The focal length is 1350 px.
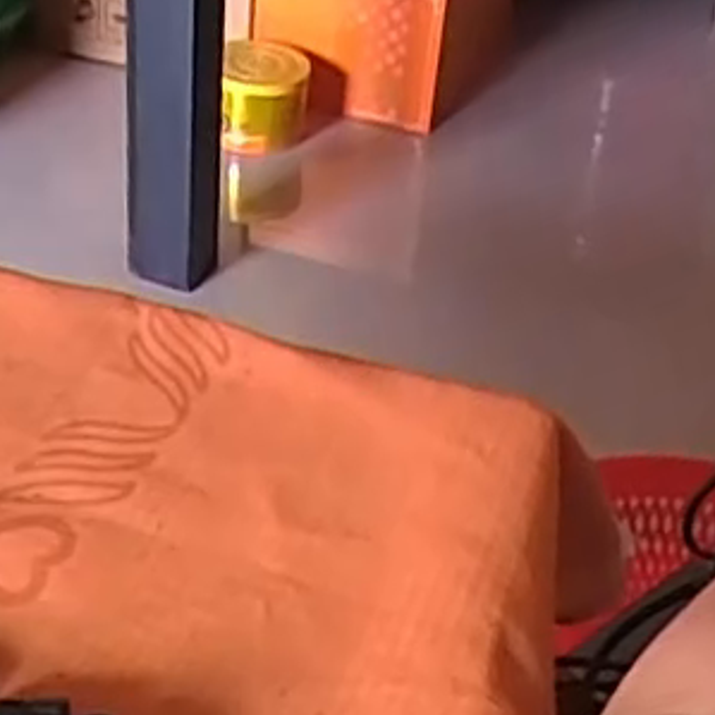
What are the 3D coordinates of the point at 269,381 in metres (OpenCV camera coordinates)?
(-0.032, 0.009, 0.489)

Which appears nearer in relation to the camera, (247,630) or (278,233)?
(247,630)

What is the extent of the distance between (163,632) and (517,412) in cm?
15.3

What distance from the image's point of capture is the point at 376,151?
1846 mm

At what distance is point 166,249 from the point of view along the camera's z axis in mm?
1532

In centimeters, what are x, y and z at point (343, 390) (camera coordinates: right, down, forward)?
(-0.5, 1.2, 48.6)

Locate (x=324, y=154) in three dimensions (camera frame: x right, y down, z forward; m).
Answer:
(-0.045, -0.273, 1.805)

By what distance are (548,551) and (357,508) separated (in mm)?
62

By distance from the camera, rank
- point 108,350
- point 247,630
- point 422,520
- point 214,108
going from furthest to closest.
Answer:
point 214,108 → point 108,350 → point 422,520 → point 247,630

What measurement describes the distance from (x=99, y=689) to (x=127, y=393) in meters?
0.13

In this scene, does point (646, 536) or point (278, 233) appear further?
point (278, 233)

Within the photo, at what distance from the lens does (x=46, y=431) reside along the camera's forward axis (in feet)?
1.49

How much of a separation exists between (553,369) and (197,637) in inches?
68.47

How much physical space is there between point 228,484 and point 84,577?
0.06m

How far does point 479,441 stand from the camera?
0.46m

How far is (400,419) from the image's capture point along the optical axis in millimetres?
475

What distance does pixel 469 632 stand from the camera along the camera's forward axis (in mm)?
388

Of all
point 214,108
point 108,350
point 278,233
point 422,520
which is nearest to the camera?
point 422,520

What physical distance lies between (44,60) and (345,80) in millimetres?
422

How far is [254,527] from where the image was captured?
425 mm

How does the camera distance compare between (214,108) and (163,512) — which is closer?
(163,512)

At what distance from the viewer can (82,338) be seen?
50.1cm

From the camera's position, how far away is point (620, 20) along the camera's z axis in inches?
91.14
